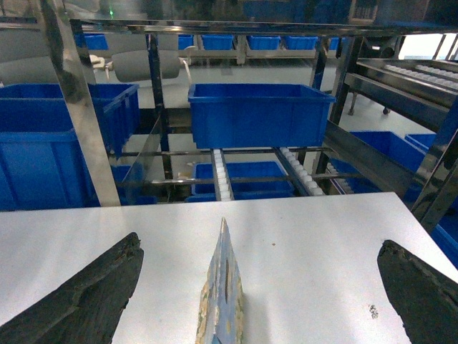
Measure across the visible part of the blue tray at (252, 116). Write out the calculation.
Actual span: about 43.4 cm
Opposite edges: (192, 116), (326, 116)
Span in the image = 326 - 192 = 134 px
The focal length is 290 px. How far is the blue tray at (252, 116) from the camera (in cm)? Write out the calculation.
Depth = focal length * actual span / span in the image = 290 * 43.4 / 134 = 93.9 cm
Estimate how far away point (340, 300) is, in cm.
38.9
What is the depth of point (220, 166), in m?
0.824
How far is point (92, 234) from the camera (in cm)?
47.2
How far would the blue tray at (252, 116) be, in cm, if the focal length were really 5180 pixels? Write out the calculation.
Depth = focal length * actual span / span in the image = 5180 * 43.4 / 134 = 1677.7 cm
